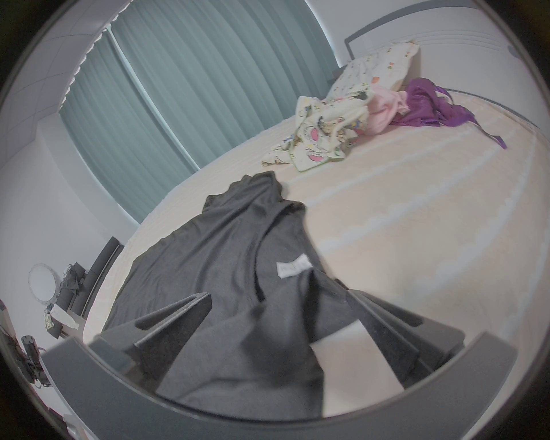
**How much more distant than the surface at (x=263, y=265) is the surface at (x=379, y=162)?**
3.4 centimeters

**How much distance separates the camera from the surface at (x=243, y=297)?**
13.6 centimeters

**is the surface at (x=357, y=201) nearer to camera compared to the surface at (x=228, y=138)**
Yep

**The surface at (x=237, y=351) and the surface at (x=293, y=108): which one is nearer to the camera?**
The surface at (x=237, y=351)

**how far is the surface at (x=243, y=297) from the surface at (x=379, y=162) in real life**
26.2 centimeters

